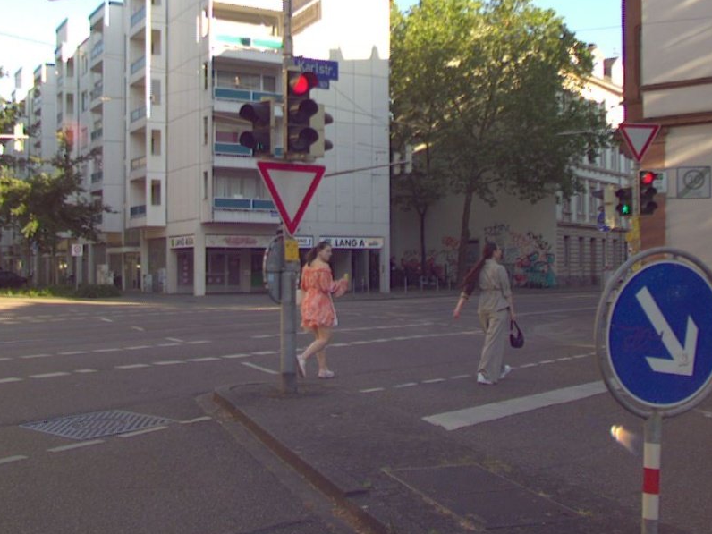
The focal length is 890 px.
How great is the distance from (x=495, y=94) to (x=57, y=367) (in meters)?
43.6

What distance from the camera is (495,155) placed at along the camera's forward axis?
55.0 meters

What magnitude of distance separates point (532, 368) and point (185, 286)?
126 feet

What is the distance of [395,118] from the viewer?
62.3m

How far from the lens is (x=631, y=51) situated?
960 inches

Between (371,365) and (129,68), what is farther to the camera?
(129,68)

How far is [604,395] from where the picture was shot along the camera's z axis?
1051 centimetres

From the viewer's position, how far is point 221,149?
44956 millimetres

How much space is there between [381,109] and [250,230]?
10.9m

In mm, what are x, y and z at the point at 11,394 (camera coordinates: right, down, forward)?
(-3761, 1352, 9439)

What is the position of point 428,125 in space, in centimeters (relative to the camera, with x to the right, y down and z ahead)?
(494, -952, 6257)

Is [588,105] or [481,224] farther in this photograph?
[481,224]

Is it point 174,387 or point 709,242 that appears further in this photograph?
point 709,242

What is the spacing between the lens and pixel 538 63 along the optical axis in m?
56.1

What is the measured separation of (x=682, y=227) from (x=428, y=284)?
125ft

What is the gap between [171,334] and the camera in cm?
1913

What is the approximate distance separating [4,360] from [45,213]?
38.9 m

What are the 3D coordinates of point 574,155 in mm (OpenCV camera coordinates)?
(12877, -6500, 54733)

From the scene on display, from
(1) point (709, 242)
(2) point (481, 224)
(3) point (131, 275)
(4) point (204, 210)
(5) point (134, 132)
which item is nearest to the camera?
(1) point (709, 242)

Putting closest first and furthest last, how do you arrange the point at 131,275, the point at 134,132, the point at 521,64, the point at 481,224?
the point at 134,132
the point at 131,275
the point at 521,64
the point at 481,224

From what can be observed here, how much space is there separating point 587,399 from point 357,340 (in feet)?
26.2

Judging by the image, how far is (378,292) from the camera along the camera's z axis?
61608 mm

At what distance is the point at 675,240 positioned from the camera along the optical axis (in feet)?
72.9
